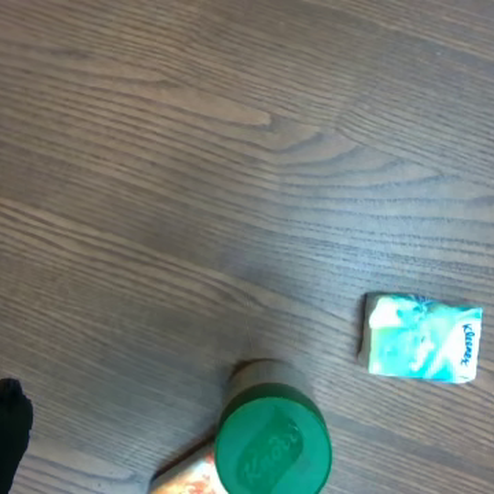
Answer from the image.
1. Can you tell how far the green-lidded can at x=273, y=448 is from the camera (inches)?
9.4 in, roughly.
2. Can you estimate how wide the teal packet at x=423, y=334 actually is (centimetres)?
5.3 cm, roughly.
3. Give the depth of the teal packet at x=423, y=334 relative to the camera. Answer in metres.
Roughly 0.294 m.
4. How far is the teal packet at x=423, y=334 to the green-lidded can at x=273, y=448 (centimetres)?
Roughly 12.7 cm.
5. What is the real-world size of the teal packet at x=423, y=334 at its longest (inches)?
It measures roughly 2.9 in.
